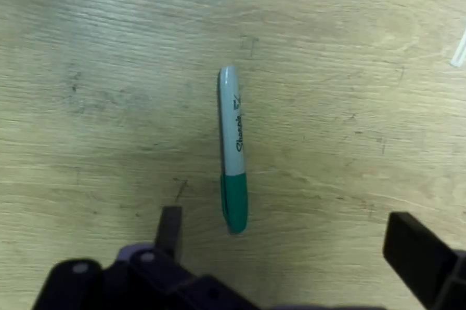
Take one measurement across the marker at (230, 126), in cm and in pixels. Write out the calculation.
Physical size: about 13.9 cm
Edges: (228, 66), (236, 233)
Size in pixels = sqrt((236 - 228)^2 + (233 - 66)^2) = 167 px
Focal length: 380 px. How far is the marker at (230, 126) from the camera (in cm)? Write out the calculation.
Depth = focal length * physical size / size in pixels = 380 * 13.9 / 167 = 31.6 cm
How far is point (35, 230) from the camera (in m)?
0.325
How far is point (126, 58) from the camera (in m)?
0.297
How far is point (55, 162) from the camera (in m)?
0.312
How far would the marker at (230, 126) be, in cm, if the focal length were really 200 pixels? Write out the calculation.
Depth = focal length * physical size / size in pixels = 200 * 13.9 / 167 = 16.6 cm
